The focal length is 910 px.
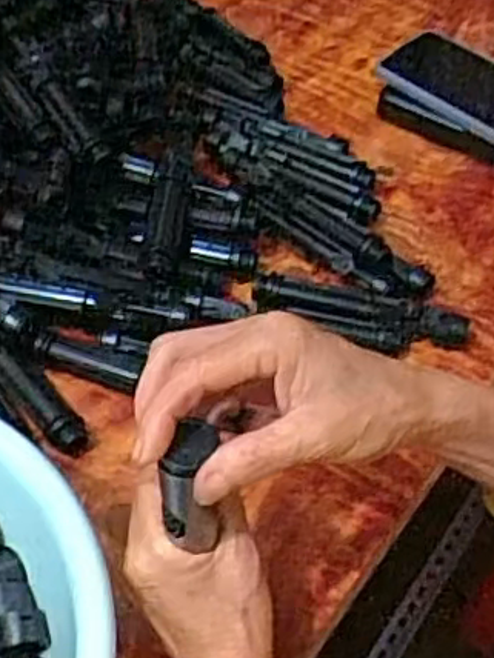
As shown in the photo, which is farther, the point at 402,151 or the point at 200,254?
the point at 402,151

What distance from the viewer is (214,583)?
414 millimetres

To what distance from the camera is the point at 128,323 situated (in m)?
0.574

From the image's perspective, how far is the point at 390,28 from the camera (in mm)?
832

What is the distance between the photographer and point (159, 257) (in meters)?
0.621

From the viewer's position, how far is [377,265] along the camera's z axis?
2.012 ft

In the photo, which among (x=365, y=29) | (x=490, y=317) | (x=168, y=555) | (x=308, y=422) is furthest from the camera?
(x=365, y=29)

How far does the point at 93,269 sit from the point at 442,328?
0.766ft

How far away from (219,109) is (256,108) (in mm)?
32

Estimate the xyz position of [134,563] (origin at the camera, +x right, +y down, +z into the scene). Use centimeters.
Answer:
(-5.1, 10.6, 40.6)

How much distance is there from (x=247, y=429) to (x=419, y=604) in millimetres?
769

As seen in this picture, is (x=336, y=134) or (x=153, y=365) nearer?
(x=153, y=365)

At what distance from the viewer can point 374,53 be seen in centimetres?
80.7

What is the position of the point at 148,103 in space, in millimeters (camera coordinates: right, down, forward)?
(-72, -164, 690)

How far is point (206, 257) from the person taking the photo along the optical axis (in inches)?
24.73

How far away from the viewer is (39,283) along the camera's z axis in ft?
1.916

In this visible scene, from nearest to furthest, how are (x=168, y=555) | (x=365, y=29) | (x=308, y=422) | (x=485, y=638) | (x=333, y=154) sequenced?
1. (x=308, y=422)
2. (x=168, y=555)
3. (x=333, y=154)
4. (x=365, y=29)
5. (x=485, y=638)

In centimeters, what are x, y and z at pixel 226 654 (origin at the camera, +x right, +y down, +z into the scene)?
(-0.9, 14.9, 40.4)

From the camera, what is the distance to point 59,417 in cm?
53.4

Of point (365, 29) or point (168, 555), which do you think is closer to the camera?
point (168, 555)

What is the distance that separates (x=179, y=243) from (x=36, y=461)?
0.776 ft

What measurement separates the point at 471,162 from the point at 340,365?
397 millimetres

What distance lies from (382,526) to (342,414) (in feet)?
0.581
